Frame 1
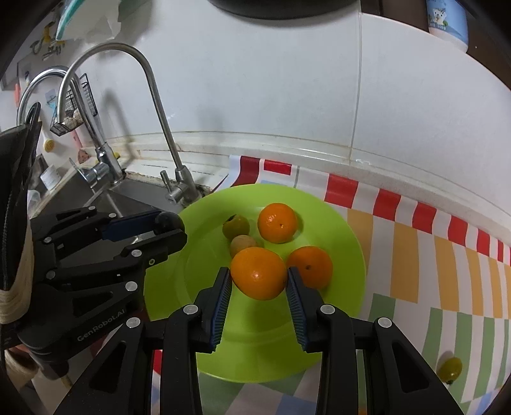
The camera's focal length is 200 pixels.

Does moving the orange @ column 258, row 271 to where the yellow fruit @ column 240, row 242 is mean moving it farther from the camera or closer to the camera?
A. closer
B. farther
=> B. farther
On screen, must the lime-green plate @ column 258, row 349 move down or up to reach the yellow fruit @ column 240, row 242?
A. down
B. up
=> B. up
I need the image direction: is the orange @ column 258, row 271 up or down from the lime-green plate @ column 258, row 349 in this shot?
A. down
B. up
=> B. up
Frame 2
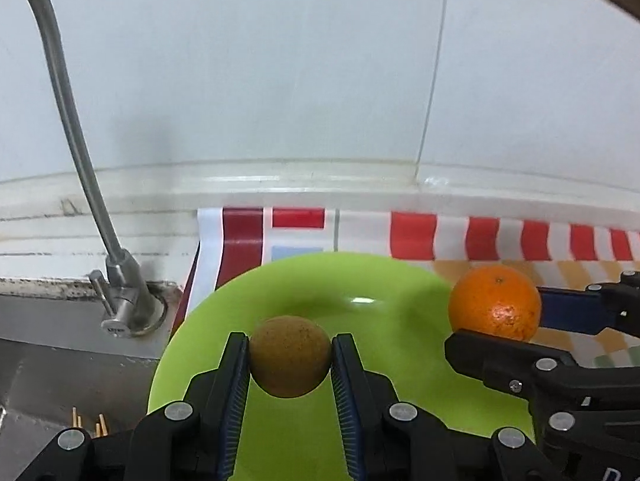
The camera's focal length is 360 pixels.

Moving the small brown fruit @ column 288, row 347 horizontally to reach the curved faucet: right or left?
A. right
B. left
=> B. left
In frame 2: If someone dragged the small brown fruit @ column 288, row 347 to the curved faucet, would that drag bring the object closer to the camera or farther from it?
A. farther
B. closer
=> A. farther
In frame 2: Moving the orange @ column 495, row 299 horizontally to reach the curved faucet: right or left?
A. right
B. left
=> B. left
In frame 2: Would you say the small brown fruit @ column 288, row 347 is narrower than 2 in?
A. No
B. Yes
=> B. Yes
